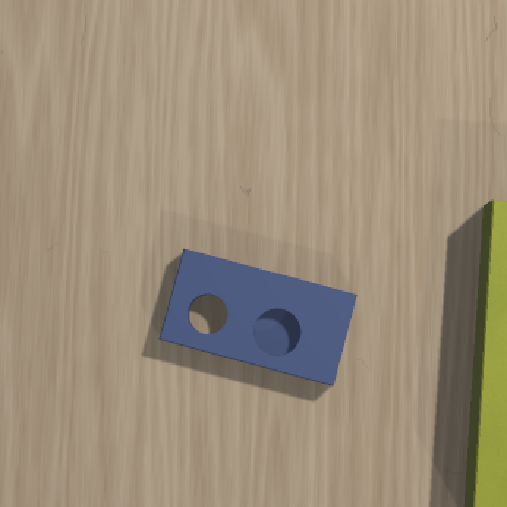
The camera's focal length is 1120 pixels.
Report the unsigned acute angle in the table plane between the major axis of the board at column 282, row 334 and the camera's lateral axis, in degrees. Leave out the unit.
15

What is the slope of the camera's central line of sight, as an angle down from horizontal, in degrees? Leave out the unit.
86

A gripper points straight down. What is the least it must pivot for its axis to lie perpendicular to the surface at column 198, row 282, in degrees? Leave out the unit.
0

